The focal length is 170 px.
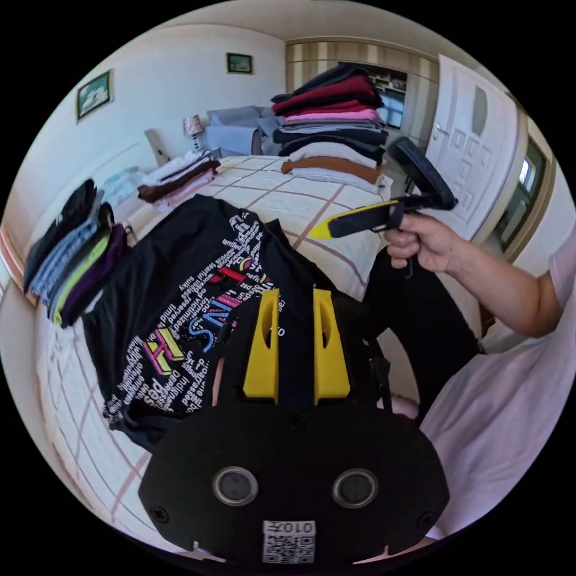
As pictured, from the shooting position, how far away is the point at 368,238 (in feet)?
1.44

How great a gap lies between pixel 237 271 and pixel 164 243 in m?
0.26

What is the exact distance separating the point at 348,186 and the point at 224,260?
55.2cm

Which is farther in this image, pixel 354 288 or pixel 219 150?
pixel 219 150

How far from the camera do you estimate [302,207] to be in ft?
1.56

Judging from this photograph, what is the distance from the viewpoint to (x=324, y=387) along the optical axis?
6.3cm

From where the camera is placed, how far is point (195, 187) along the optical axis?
617 millimetres

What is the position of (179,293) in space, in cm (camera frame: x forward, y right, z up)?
(29.5, -22.6, 0.0)

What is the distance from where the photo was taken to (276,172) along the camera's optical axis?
2.239 feet

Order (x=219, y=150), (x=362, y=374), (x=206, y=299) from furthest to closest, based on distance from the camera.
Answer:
(x=219, y=150) → (x=206, y=299) → (x=362, y=374)

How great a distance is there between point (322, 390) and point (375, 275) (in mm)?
471

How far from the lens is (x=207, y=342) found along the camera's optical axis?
0.26 meters

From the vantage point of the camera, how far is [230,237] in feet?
1.29

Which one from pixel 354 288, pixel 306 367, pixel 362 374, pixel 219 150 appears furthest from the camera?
pixel 219 150

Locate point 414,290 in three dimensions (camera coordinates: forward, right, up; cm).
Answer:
(35.7, 31.3, 0.7)

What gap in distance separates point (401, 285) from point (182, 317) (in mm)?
511

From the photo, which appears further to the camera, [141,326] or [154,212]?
[154,212]

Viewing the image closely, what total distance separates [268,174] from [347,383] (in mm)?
857

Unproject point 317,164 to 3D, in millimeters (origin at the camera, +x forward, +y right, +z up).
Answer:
(554, 104, 522)

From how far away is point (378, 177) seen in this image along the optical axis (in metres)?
0.51

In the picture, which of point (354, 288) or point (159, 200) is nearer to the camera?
point (354, 288)

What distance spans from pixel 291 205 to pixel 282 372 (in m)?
0.47

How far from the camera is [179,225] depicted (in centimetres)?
44.1
